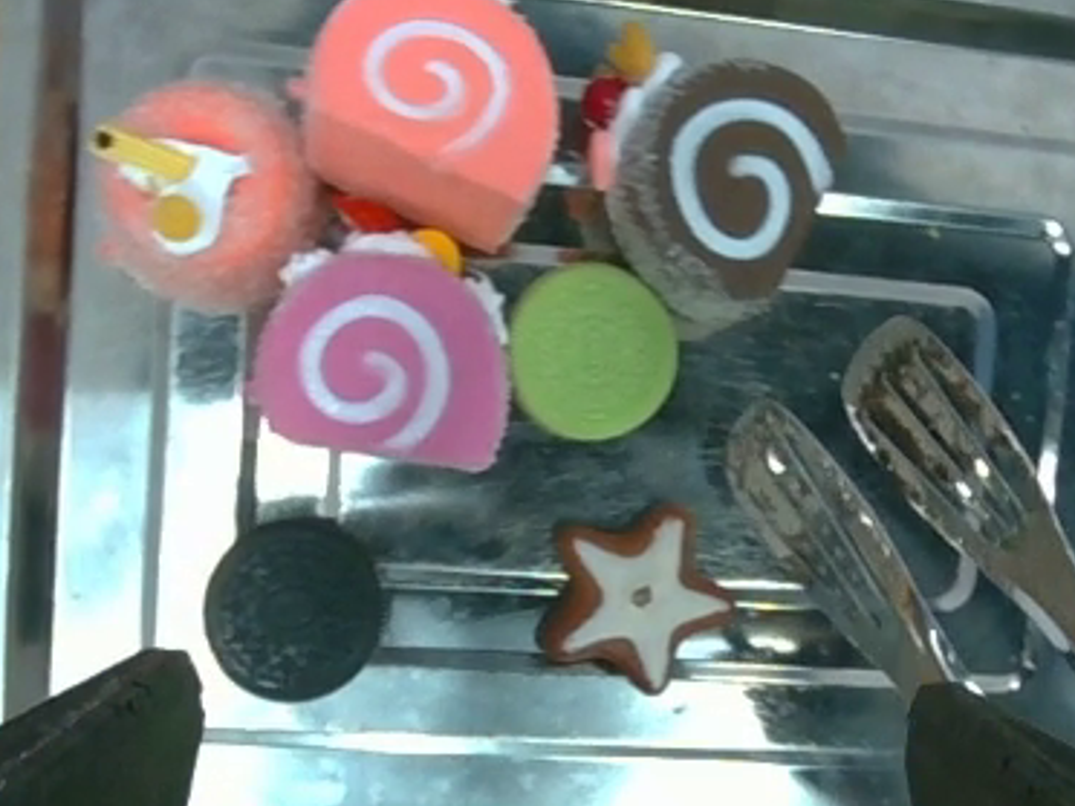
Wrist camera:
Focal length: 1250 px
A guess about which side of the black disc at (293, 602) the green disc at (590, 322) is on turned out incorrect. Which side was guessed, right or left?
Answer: left
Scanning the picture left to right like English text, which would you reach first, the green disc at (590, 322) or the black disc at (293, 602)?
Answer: the black disc
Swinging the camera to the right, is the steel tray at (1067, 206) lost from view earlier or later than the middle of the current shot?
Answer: later
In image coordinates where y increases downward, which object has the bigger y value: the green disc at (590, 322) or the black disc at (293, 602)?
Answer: the black disc
